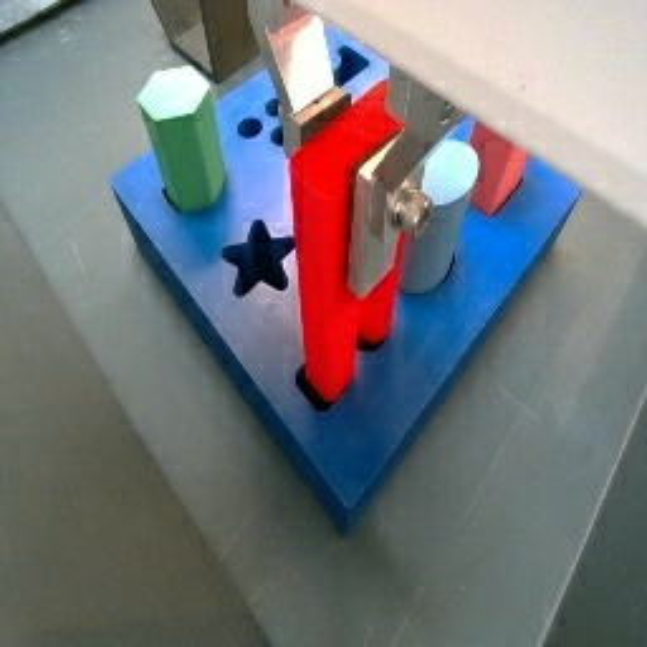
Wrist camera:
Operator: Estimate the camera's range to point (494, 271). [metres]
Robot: Roughly 0.229 metres.
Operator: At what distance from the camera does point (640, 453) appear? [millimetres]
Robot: I'd say 223 millimetres.
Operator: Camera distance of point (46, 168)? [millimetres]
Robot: Point (46, 168) sits about 350 millimetres away.
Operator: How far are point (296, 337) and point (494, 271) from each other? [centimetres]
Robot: Approximately 11.8 centimetres.
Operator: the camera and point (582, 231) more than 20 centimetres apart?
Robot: Yes.
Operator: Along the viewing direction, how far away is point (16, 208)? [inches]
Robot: It's 13.0 inches away.
